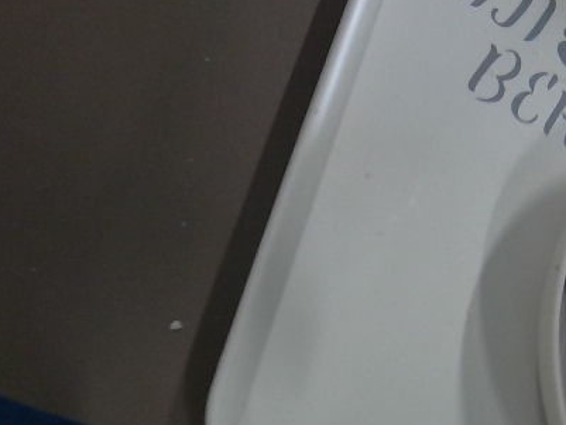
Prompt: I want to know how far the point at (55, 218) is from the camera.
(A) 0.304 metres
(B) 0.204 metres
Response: B

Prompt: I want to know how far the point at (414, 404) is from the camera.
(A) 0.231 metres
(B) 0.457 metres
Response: A

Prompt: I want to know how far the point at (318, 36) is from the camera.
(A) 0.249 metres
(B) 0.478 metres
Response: A

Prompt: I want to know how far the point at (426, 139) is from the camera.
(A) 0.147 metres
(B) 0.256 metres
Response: B

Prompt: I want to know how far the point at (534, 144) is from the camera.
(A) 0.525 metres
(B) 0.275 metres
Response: B

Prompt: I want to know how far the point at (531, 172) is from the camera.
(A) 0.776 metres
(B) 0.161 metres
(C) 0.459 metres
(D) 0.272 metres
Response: D

